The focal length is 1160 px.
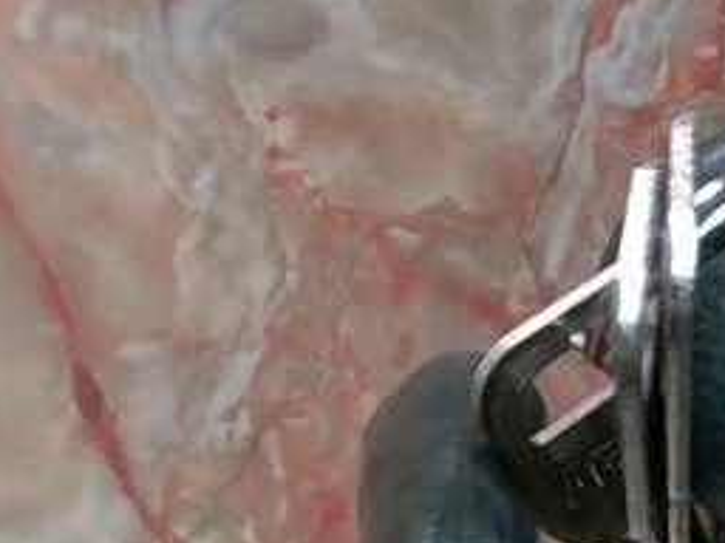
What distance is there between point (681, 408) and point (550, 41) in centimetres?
78.2

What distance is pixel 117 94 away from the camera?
0.665 m

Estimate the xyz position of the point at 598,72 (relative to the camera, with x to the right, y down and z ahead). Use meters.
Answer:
(0.178, -0.150, 0.855)

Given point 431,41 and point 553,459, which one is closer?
point 553,459

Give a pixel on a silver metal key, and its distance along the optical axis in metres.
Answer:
(655, 411), 0.074 metres

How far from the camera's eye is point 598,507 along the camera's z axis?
0.083 meters

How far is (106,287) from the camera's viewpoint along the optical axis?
0.682 m

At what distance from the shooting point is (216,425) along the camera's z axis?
2.417 feet

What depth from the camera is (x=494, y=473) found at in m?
0.080

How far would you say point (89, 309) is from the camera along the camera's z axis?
679mm

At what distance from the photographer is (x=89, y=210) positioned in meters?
0.669

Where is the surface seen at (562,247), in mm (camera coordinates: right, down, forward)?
(155, -18, 871)

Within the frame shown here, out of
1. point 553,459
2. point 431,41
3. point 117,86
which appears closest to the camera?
point 553,459

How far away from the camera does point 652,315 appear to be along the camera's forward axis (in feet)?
0.235

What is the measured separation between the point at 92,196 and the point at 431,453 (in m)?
0.609

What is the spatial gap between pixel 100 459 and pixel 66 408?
0.128 feet

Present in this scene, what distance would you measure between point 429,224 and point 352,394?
0.424 ft

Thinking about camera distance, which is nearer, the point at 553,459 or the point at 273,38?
the point at 553,459
